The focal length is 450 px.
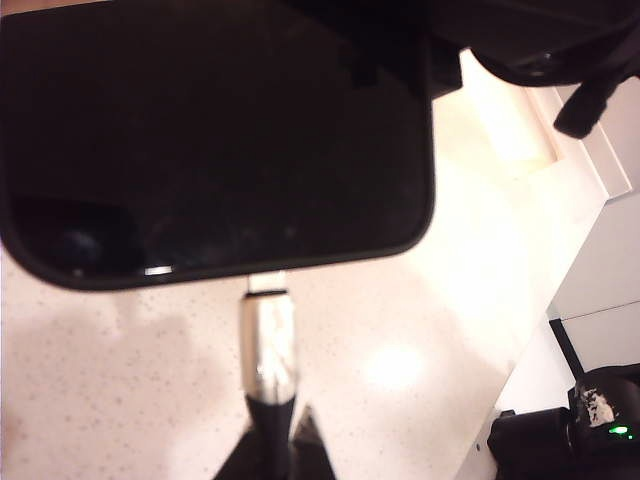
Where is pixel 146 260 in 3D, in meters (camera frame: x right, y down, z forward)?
(-0.028, 0.003, 0.070)

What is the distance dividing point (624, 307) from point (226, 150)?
2440mm

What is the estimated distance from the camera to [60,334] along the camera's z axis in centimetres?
13.2

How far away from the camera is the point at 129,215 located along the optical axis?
0.227 ft

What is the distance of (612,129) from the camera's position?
3.331ft

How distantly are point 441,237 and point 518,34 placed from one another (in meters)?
0.26

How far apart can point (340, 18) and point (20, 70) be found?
0.184 ft

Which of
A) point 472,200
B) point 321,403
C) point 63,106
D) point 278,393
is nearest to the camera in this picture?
point 63,106

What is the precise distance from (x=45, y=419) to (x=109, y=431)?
1.8cm

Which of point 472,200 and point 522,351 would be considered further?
point 472,200

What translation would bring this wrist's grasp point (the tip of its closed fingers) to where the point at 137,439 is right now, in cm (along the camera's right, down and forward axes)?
(-4.8, 2.2, 4.2)

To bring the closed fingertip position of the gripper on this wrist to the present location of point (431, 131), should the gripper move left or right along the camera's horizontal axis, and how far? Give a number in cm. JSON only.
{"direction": "right", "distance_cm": 3.2}

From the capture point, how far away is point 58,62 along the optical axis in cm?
6.6

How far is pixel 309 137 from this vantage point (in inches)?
3.36

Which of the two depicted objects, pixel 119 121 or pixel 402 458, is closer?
pixel 119 121

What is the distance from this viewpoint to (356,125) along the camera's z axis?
9.0 centimetres

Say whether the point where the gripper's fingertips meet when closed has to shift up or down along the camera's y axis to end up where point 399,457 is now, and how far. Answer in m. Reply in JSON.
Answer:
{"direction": "down", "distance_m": 0.066}

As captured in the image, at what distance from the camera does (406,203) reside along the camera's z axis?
9.6 centimetres

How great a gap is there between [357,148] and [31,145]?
0.06 m

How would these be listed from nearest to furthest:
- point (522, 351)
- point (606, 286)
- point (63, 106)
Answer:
point (63, 106), point (522, 351), point (606, 286)

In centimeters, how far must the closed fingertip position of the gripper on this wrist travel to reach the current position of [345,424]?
11.6

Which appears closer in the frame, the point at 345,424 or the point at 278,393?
the point at 278,393

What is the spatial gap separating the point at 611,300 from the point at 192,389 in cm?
236.8

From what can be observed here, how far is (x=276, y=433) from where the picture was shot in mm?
85

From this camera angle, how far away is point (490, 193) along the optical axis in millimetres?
472

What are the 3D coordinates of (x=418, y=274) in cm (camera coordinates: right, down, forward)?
(5.9, 2.2, 29.8)

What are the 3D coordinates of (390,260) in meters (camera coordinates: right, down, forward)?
(0.038, 0.012, 0.279)
